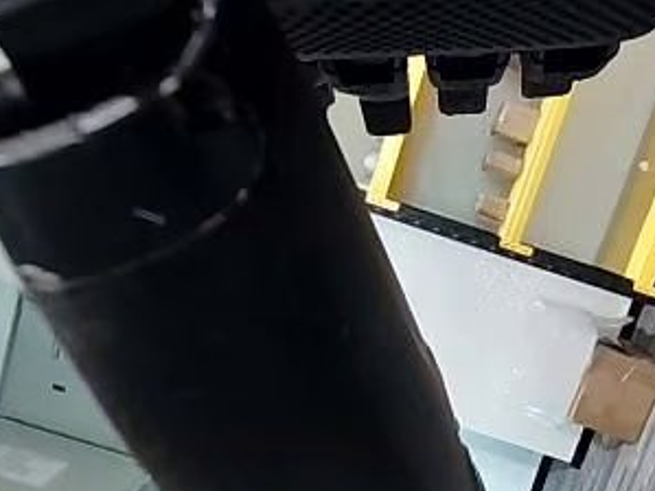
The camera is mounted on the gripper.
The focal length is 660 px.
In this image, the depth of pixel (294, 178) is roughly 2.4 inches.
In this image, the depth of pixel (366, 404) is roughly 2.6 inches.
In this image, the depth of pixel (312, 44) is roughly 2.9 inches.
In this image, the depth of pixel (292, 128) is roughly 2.4 inches.
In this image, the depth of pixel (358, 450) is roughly 2.7 inches.
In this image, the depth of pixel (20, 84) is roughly 2.3 inches.
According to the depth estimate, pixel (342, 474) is 2.8 inches from the camera.
